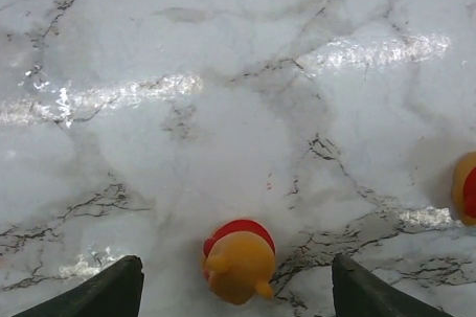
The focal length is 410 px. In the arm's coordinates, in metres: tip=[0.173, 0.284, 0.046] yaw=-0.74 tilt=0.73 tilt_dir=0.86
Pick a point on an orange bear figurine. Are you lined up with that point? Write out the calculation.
Orange bear figurine: at (240, 252)
Spot straight below the gripper: (236, 267)
Offset right in the picture ≈ 0.002 m
Offset up in the picture ≈ 0.007 m
Picture right, in the arm's axes = (cos(yaw), sin(yaw)) = (cos(-0.74), sin(-0.74)) = (0.738, -0.674)
Picture up, in the arm's axes = (-sin(yaw), cos(yaw)) = (0.674, 0.738)
Move = offset right × picture right + offset up × picture up = 0.002 × (0.738, -0.674) + 0.007 × (0.674, 0.738) = (0.006, 0.004) m
Goal = tip + move = (0.173, 0.284) + (0.006, 0.004) = (0.179, 0.288) m
Length of the move = √(0.006² + 0.004²) = 0.007 m
Lined up (within 0.02 m)? 0.007 < 0.02, so yes
